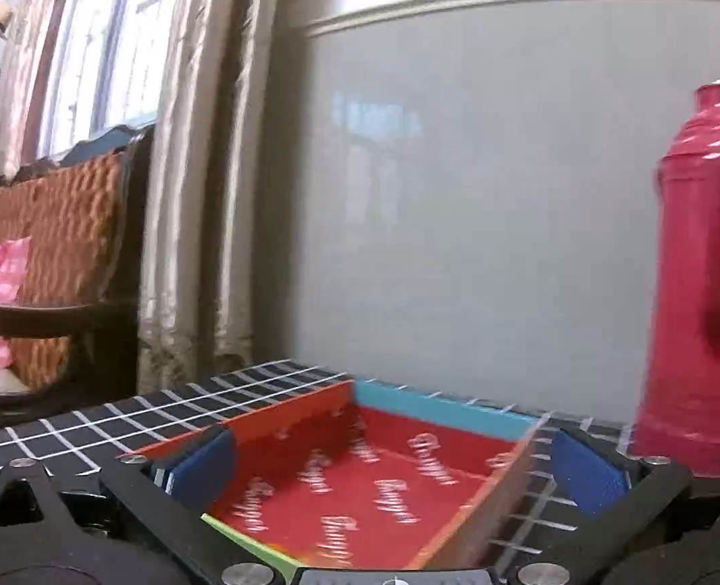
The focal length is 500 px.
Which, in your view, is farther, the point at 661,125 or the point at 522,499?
the point at 661,125

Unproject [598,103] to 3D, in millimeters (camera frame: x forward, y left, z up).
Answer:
(533, -287, 234)

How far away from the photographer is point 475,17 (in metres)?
0.619

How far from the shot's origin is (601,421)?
0.511m

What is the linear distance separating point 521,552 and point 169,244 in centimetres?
62.7

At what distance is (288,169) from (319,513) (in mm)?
608

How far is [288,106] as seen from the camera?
31.68 inches

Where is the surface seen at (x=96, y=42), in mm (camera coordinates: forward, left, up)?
(1701, 1109, 1042)

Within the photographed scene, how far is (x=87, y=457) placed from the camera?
0.353 m

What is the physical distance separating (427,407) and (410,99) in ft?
1.513

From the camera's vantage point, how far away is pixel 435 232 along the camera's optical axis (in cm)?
66.0

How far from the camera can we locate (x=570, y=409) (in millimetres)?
558

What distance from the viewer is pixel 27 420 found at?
2.206ft

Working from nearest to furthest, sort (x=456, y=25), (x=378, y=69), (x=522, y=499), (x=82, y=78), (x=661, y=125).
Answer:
(x=522, y=499), (x=661, y=125), (x=456, y=25), (x=378, y=69), (x=82, y=78)

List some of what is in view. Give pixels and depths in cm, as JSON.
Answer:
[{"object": "chair", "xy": [38, 247], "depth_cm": 98.3}]

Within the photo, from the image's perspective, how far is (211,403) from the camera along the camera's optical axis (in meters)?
0.523

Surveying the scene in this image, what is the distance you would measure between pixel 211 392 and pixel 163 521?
1.691 ft

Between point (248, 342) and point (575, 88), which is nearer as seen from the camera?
point (575, 88)
